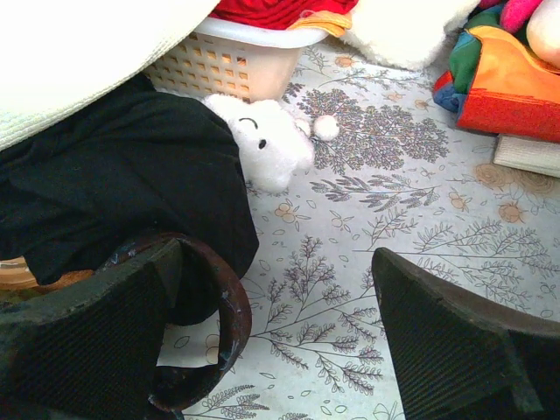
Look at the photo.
### Work out how far pixel 338,71 is from the camera's viewpoint. Use a full sentence.
The depth of pixel 338,71 is 386 millimetres.

### Work out how far pixel 487,367 is from the camera's viewpoint. Use a full sentence.
The depth of pixel 487,367 is 68 millimetres.

### Work out how far pixel 178,70 is from the camera's viewpoint. Use a full sentence.
The depth of pixel 178,70 is 296 millimetres.

### Work out how far pixel 486,82 is from the camera's viewpoint. Use a full sentence.
The depth of pixel 486,82 is 310 millimetres.

